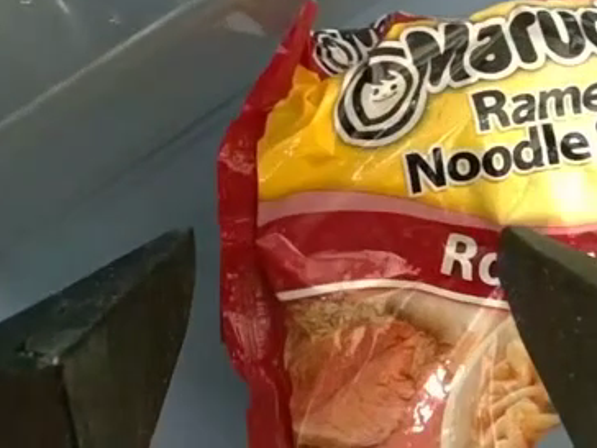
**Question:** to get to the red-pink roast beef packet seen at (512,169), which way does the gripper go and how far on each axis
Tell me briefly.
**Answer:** 2.9 cm right, 1.9 cm up and 0.3 cm back to get there.

